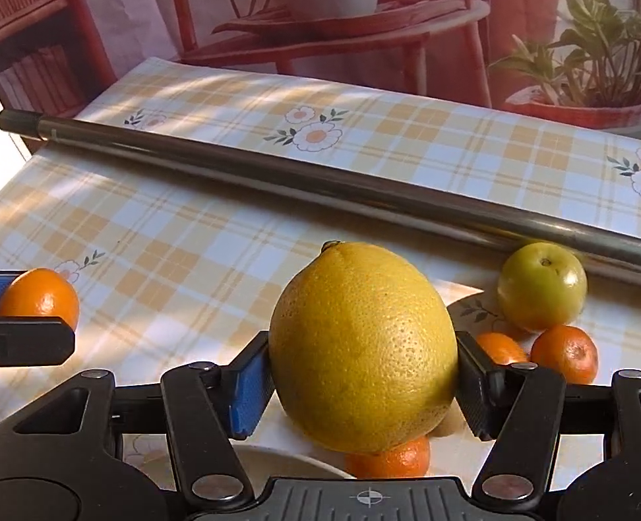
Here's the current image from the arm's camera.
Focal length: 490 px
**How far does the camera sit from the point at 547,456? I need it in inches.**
2.5 in or so.

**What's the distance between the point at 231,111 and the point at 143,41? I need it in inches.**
approx 10.3 in

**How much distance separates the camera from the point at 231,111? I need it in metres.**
Estimated at 0.446 m.

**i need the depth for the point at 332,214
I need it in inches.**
It's roughly 13.1 in from the lens.

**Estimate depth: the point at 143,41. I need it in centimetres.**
58.8 cm, roughly.

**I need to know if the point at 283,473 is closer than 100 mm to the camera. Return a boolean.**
false

